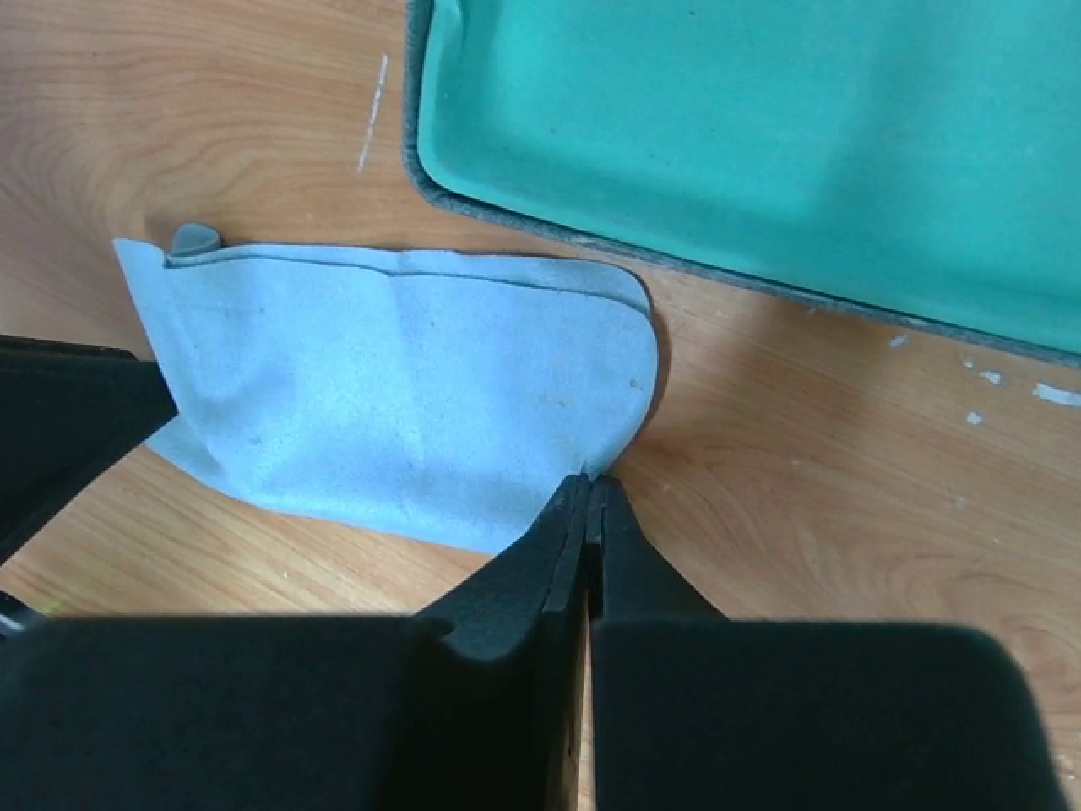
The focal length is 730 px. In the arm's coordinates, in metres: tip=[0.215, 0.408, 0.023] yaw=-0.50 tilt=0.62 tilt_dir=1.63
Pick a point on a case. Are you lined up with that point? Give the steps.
Case: at (928, 152)
Going straight down, the gripper lands at: (601, 488)
Error right in the picture ≈ 0.054 m
Error up in the picture ≈ 0.067 m
Picture right, in the arm's axes = (cos(yaw), sin(yaw)) = (cos(-0.50), sin(-0.50)) = (0.878, -0.479)
Picture up, in the arm's axes = (-sin(yaw), cos(yaw)) = (0.479, 0.878)
Move = error right * picture right + error up * picture up = 0.054 * (0.878, -0.479) + 0.067 * (0.479, 0.878) = (0.080, 0.033) m
Target = tip + move = (0.215, 0.408) + (0.080, 0.033) = (0.295, 0.441) m
Distance to move = sqrt(0.080^2 + 0.033^2) = 0.087 m
Lined up (within 0.02 m)? 0.087 >= 0.02, so no
